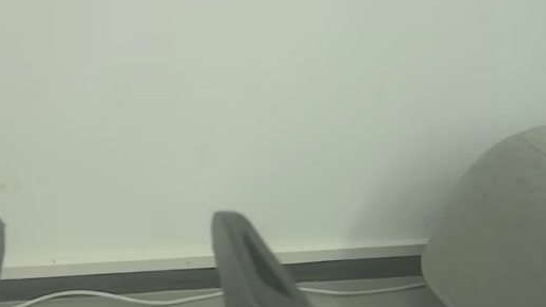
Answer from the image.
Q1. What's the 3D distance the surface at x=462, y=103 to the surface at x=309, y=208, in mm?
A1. 258 mm

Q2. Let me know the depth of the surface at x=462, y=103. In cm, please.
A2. That's 84.2 cm.

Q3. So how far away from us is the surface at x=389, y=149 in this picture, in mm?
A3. Maybe 841 mm.

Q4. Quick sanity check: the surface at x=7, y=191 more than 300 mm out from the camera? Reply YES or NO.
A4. YES

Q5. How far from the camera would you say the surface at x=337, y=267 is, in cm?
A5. 92.4 cm or so.

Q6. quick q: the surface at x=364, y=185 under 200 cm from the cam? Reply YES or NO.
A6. YES

